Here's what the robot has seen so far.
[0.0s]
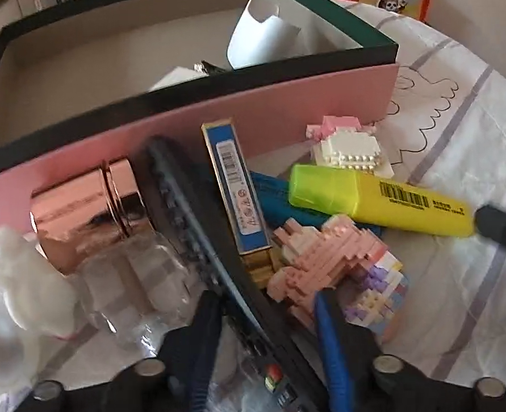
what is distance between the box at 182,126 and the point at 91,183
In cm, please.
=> 5.4 cm
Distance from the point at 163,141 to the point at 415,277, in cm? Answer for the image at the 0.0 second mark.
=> 13.7 cm
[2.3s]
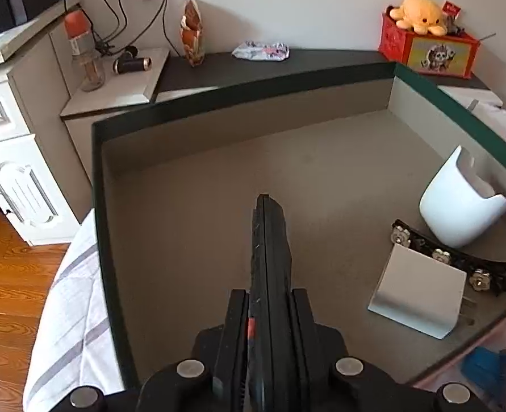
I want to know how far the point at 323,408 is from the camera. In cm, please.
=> 6.4 cm
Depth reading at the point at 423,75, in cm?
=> 107.1 cm
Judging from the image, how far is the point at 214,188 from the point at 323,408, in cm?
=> 20.8 cm
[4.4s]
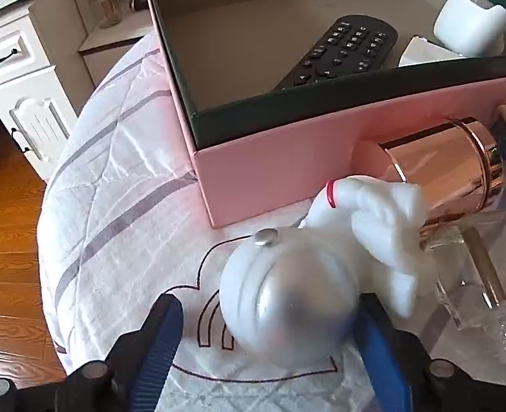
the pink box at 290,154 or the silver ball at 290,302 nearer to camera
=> The silver ball
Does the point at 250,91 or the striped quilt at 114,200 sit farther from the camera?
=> The point at 250,91
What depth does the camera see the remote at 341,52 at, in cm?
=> 19.3 cm
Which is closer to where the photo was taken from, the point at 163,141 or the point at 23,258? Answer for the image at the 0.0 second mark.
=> The point at 23,258
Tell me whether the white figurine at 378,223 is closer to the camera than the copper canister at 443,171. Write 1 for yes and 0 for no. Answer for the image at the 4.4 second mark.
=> 1
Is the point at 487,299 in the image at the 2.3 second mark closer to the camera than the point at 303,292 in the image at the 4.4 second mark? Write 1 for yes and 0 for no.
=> 0
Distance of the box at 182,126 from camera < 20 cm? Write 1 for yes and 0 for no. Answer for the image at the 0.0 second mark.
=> 1
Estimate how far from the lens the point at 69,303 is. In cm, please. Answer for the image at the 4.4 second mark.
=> 13.2 cm
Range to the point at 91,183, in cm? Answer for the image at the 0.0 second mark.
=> 14.1 cm
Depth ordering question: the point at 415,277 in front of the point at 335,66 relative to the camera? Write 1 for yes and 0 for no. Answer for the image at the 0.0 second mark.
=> 1
